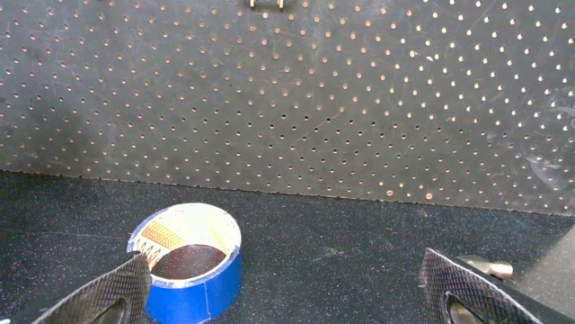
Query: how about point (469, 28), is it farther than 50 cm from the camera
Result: nope
